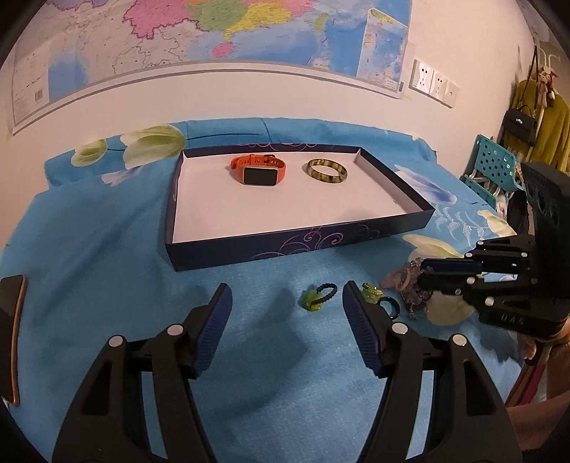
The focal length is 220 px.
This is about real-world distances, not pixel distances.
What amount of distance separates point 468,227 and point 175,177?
0.438m

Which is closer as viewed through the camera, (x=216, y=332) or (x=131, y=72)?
(x=216, y=332)

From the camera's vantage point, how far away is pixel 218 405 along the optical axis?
9.4 cm

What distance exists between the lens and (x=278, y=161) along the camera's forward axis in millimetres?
295

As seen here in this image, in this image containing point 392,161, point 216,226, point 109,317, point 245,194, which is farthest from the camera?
point 392,161

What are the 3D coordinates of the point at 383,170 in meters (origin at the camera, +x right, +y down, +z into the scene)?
(0.154, -0.094, 0.315)

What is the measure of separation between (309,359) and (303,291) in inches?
2.15

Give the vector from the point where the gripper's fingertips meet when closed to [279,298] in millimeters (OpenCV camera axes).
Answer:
(-5, 17, 28)

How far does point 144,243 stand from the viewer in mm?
173

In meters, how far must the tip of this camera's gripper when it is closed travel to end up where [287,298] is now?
0.034

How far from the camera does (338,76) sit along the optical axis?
36.0 cm

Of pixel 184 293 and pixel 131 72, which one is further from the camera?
pixel 131 72

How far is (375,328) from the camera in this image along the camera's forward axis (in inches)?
3.01

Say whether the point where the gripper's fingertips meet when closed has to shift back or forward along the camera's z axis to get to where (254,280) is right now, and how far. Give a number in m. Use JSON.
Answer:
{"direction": "forward", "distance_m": 0.037}

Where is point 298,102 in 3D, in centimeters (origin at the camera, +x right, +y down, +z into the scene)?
(2.4, -25.1, 37.9)

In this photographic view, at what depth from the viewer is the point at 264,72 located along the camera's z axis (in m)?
0.317

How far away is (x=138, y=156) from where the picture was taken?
30.6cm

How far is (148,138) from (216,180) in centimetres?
18.1

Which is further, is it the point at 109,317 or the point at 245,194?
the point at 245,194

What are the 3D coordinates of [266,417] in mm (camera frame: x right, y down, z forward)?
(-12, 110, 93)

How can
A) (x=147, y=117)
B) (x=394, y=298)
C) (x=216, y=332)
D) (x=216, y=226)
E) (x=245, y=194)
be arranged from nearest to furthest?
1. (x=216, y=332)
2. (x=394, y=298)
3. (x=216, y=226)
4. (x=245, y=194)
5. (x=147, y=117)

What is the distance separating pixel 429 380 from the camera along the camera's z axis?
0.110m

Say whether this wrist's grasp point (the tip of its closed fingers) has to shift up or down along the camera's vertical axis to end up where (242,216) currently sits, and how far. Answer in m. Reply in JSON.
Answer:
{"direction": "up", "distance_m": 0.049}

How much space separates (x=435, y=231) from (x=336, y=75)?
349 millimetres

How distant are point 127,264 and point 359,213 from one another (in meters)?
0.254

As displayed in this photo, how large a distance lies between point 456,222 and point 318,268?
271 mm

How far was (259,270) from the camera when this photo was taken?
175mm
